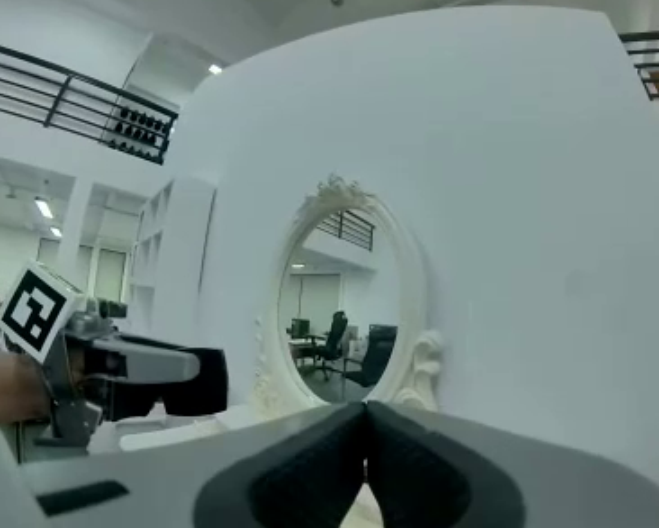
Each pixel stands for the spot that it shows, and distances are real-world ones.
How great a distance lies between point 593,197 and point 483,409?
1.629 feet

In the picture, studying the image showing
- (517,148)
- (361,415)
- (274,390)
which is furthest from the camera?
(274,390)

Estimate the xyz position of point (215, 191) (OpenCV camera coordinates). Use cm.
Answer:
(-69.4, -43.3, 158.8)

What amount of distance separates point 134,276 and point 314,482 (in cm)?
234.0

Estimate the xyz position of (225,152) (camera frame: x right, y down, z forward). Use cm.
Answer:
(-65.1, -68.9, 160.7)

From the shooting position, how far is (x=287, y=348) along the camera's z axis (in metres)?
0.872

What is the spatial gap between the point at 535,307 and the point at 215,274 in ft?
4.491

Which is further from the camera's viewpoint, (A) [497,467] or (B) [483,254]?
(B) [483,254]

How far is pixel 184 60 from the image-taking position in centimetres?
420.5

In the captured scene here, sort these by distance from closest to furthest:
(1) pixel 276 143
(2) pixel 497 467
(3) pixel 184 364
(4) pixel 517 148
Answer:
(2) pixel 497 467
(3) pixel 184 364
(4) pixel 517 148
(1) pixel 276 143

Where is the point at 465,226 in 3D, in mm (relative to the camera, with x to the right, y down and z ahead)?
(306, -88, 564)

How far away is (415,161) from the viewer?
685 mm

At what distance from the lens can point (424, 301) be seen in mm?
572

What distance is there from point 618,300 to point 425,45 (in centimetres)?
91.5

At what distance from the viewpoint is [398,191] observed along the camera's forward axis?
0.705 m

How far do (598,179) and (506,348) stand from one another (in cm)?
40.1

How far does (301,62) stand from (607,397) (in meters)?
1.720

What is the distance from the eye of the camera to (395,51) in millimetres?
815

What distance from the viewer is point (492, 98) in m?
0.557

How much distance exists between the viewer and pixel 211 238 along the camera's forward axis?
58.82 inches

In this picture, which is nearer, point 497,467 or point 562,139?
point 497,467

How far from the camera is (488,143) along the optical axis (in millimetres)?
552

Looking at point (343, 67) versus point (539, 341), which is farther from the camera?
point (343, 67)
